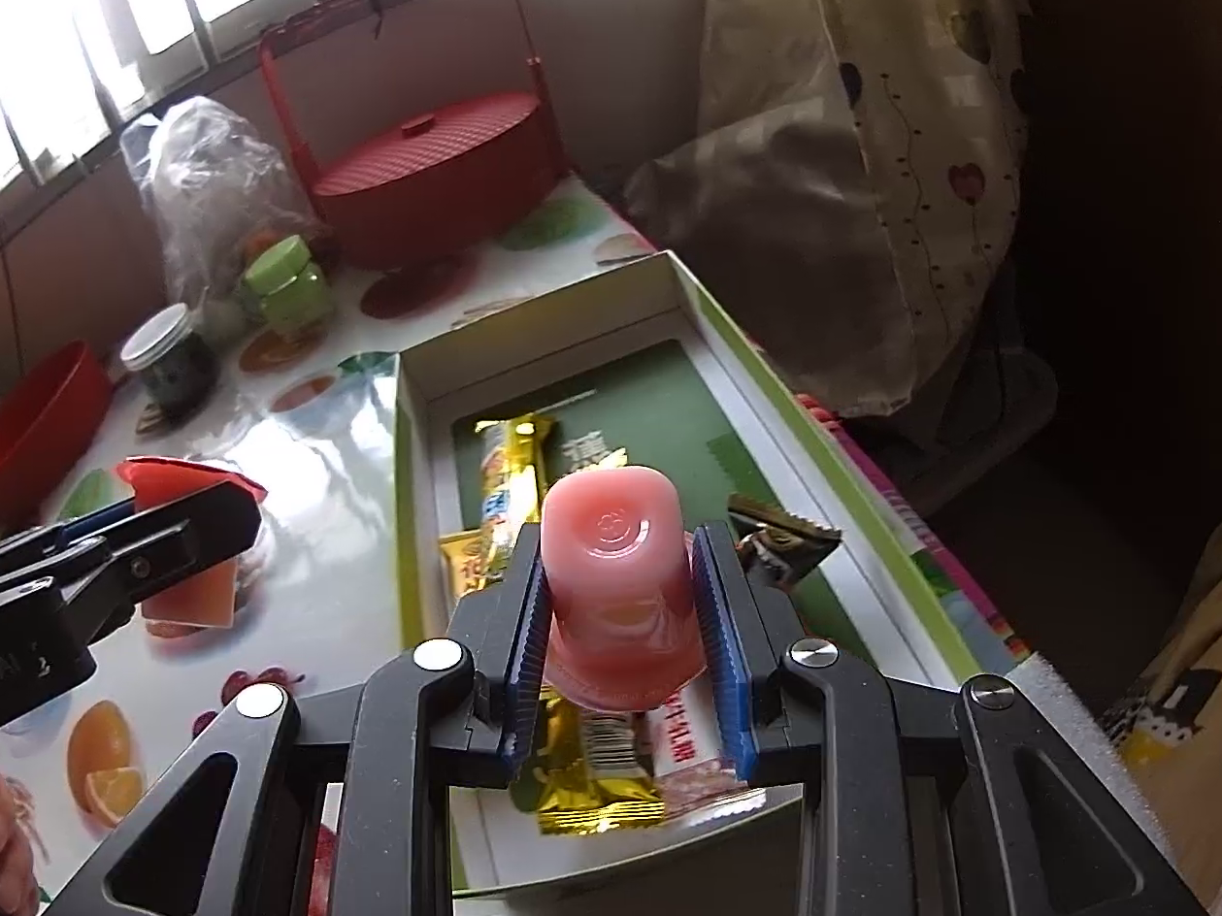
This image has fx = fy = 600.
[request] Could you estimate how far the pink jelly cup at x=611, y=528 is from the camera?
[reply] 9.8 cm from the camera.
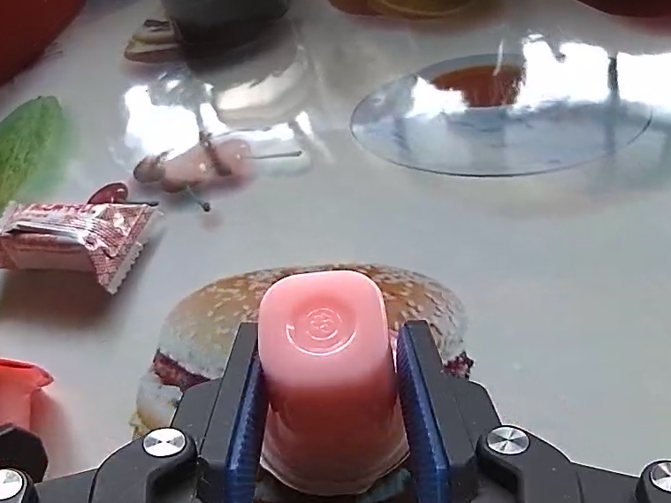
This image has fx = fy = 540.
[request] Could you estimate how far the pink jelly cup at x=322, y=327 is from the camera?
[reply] 9.8 cm from the camera.
